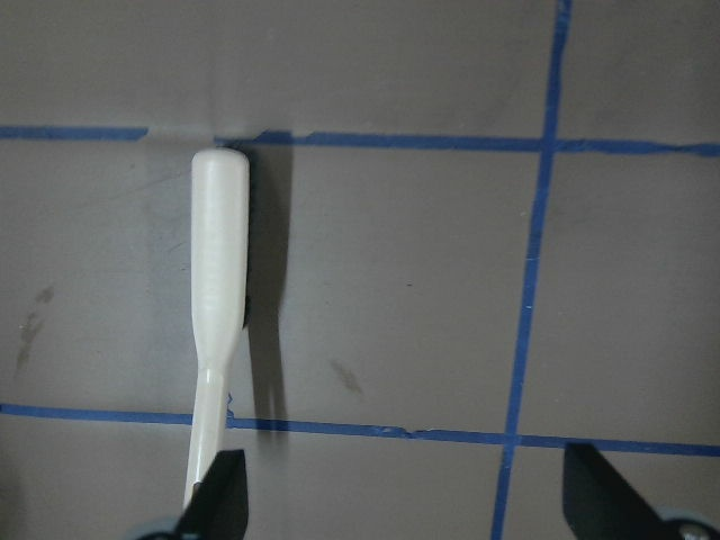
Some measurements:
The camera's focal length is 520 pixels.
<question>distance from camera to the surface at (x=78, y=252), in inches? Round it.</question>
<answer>17</answer>
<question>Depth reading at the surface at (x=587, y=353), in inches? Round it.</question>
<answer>17</answer>
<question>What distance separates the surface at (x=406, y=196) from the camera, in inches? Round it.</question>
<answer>16</answer>
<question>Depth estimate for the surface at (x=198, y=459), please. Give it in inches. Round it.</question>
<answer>15</answer>
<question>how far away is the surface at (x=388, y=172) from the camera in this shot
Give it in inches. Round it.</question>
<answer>16</answer>
